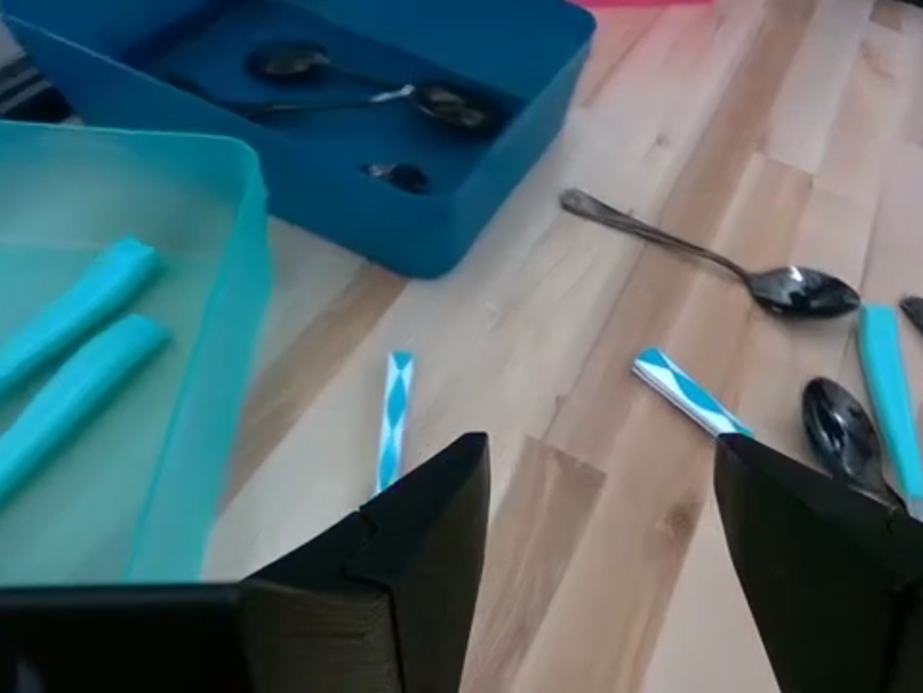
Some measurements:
> To slide the black spoon at [841, 436] toward the striped teal handle at [662, 374], which way do I push it, right or left, from the camera's view?
left
> Pushing the striped teal handle at [662, 374] in a straight line until it touches the black spoon at [841, 436]: which way does the striped teal handle at [662, 374] travel in the camera's view, left or right?
right
